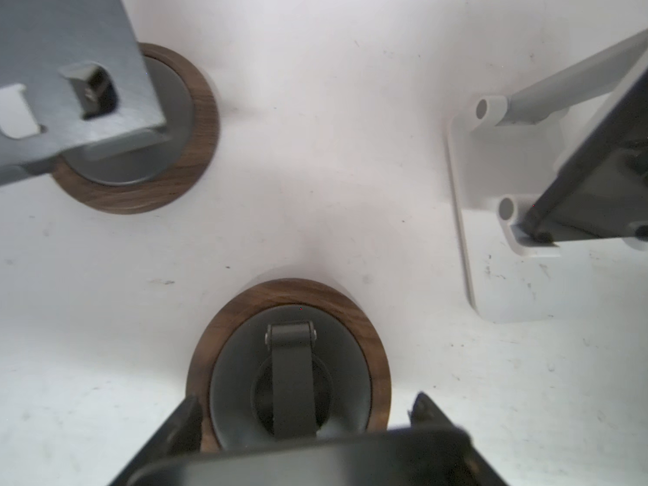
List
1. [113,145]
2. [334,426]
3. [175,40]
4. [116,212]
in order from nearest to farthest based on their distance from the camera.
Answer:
[113,145] → [334,426] → [116,212] → [175,40]

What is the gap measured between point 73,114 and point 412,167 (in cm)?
15.8

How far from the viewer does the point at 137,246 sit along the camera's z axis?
0.15m

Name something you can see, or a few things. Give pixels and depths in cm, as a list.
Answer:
- wood-based stand (205, 356): 12.5 cm

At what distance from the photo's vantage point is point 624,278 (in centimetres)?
17.4

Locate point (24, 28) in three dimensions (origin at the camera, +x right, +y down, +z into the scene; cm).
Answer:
(-9.7, -6.5, 8.6)

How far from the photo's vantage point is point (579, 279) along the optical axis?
16.6 centimetres

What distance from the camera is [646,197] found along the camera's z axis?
4.25 inches

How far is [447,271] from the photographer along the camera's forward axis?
0.16 metres

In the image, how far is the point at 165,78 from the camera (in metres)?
0.15

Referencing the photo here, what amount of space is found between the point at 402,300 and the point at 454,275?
32 mm

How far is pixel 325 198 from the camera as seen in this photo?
0.16m

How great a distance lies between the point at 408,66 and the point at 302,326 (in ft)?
0.53

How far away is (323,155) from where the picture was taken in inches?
6.57

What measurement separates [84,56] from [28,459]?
166mm

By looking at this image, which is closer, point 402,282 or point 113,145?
point 113,145

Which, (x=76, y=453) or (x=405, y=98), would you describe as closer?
(x=76, y=453)

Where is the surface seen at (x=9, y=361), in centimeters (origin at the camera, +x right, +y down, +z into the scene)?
(-15.3, 5.4, 13.1)
